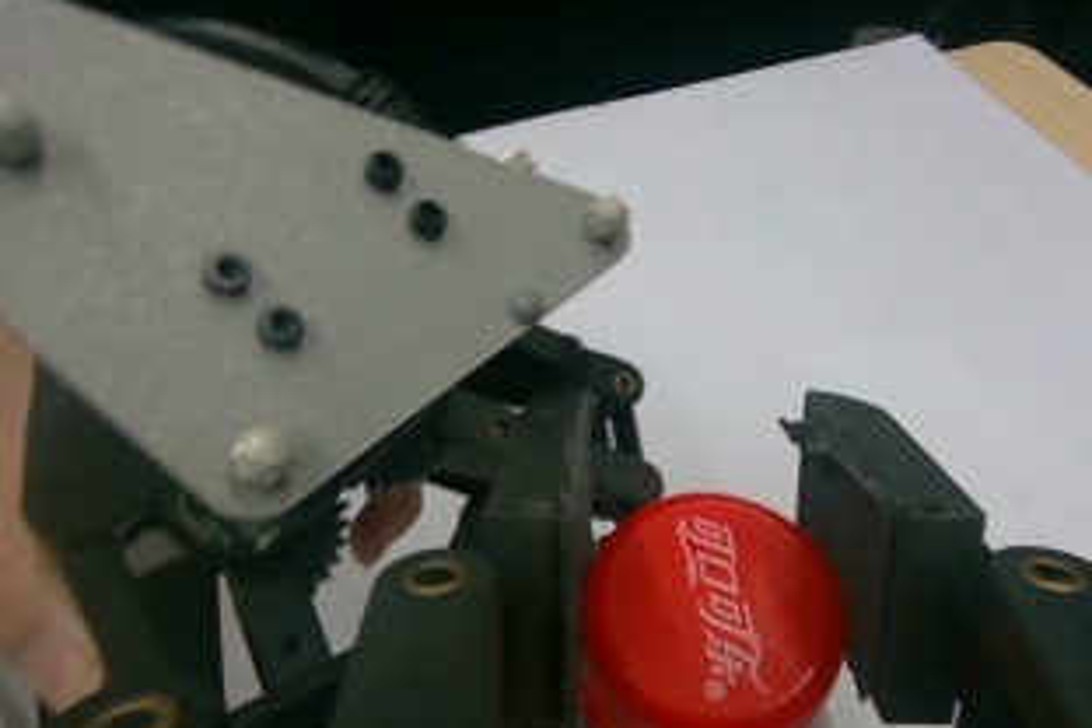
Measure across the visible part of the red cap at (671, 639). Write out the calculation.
True span ≈ 3.2 cm
Edges: (583, 609), (828, 693)
Span in the image = √((828 - 583)² + (693 - 609)²) = 259 px
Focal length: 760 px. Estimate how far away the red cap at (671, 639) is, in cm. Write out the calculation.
Distance = focal length × true span / span in the image = 760 × 3.2 / 259 = 9.4 cm
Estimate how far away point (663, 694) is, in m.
0.089
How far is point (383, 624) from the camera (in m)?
0.076
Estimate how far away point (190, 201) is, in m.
0.061
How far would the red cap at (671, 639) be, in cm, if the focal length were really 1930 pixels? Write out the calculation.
Distance = focal length × true span / span in the image = 1930 × 3.2 / 259 = 23.8 cm
